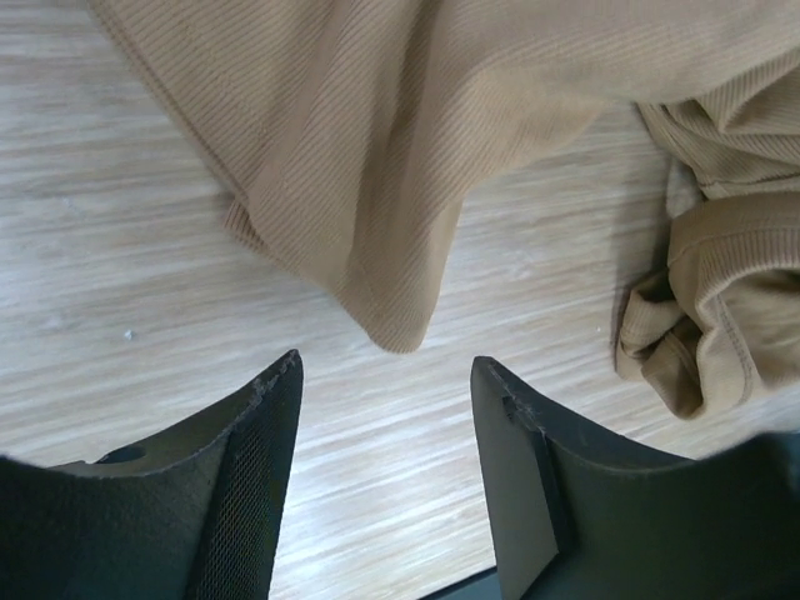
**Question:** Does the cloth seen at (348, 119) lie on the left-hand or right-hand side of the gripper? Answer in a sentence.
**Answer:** With respect to the fingers, the cloth seen at (348, 119) is located on the left.

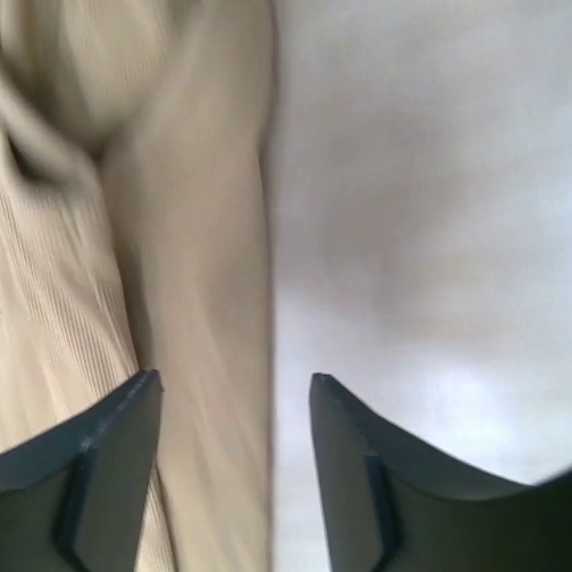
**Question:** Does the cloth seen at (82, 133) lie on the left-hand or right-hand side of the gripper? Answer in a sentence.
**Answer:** With respect to the fingers, the cloth seen at (82, 133) is located on the left.

